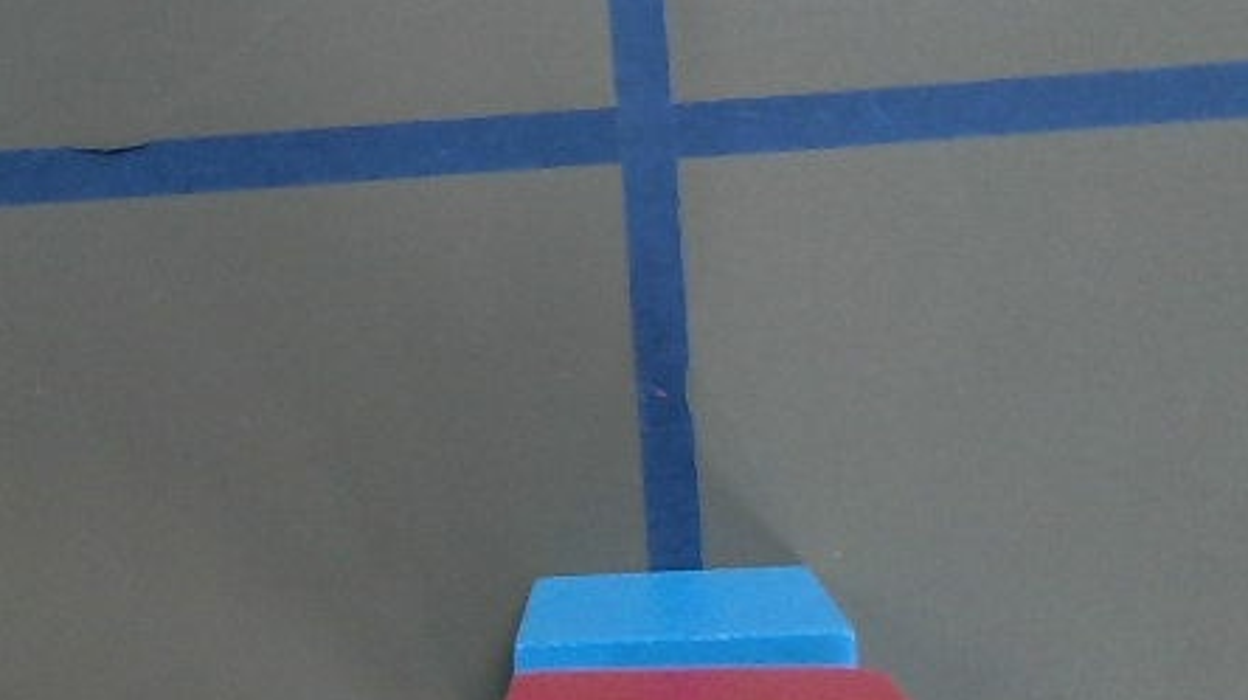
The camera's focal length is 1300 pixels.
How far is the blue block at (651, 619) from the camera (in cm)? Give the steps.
Actual size: about 4.9 cm
Opposite edges: (523, 623), (840, 615)
Size in pixels = sqrt((840 - 523)^2 + (623 - 615)^2) = 317 px
Depth = focal length * actual size / size in pixels = 1300 * 4.9 / 317 = 20.1 cm
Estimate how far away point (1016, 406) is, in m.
0.23
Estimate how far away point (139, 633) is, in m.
0.24
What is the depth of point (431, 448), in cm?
23.6
